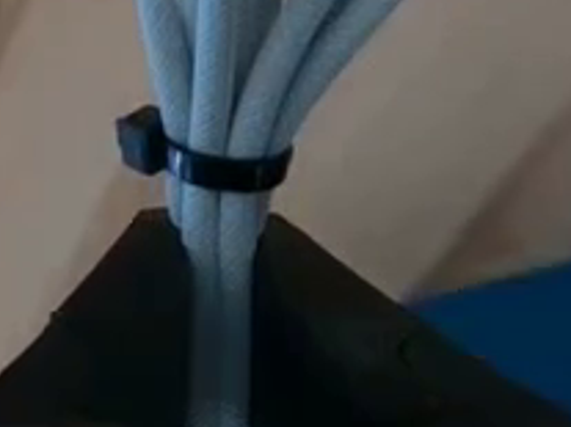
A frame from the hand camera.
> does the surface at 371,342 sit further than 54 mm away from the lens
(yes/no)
yes
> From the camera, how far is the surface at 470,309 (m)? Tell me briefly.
The surface at 470,309 appears at a camera distance of 0.252 m.
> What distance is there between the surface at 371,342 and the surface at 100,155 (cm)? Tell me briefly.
The surface at 100,155 lies at a distance from the surface at 371,342 of about 19.0 cm.
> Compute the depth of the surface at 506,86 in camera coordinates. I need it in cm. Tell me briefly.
From the lens, the surface at 506,86 is about 23.2 cm away.
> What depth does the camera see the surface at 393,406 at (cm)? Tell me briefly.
The surface at 393,406 is at a depth of 6.7 cm.
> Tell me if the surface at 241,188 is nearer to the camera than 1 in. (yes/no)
no
